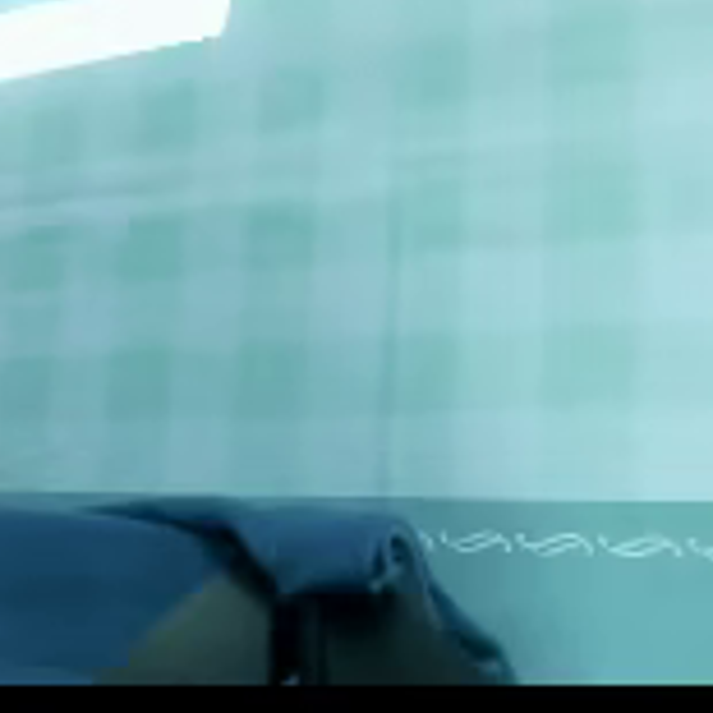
**Which one is deeper in the image, pixel (361, 604) or pixel (71, 457)?**
Pixel (71, 457).

**Given 35 cm, is pixel (117, 250) nearer the camera than that?**
No.

**Now find how far pixel (370, 402) is from pixel (195, 149).**
Around 18.5 cm.

**I'd like to know the distance between pixel (16, 200) and pixel (140, 374).**
Around 15.1 cm.

**Along the viewing direction, how far away is pixel (140, 374)?**
Around 56.6 cm.

**How much distance separates the camera from pixel (16, 200)?**
Around 62.7 cm.

**Let me check the distance from pixel (361, 604) to pixel (117, 250).**
Around 46.6 cm.

**Quick one: depth of pixel (195, 149)?**
Around 58.8 cm.

